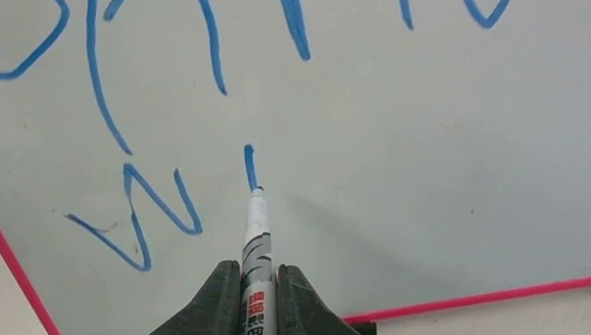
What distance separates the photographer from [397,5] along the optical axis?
0.193 meters

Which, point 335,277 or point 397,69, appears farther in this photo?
point 335,277

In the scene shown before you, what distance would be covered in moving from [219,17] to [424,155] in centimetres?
10.1

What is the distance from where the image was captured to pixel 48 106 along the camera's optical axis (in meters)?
0.200

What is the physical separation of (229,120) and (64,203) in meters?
0.083

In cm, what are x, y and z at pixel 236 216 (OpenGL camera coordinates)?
(-2.7, -2.2, -23.2)

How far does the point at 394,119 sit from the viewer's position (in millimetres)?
214

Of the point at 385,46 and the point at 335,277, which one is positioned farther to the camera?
the point at 335,277

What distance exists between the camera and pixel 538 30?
20.1 cm

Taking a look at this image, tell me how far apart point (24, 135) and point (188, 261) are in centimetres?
9.0

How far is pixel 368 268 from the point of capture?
0.823 feet

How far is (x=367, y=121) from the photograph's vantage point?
0.214 m

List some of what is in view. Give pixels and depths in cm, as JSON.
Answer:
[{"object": "marker", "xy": [252, 321], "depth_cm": 11.4}]

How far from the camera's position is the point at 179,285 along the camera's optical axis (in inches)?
9.75

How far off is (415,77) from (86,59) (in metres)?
0.124

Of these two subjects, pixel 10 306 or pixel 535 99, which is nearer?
pixel 535 99

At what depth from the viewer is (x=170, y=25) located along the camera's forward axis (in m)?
0.189

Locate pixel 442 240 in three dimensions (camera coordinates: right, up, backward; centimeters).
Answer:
(6.9, -3.5, -24.6)
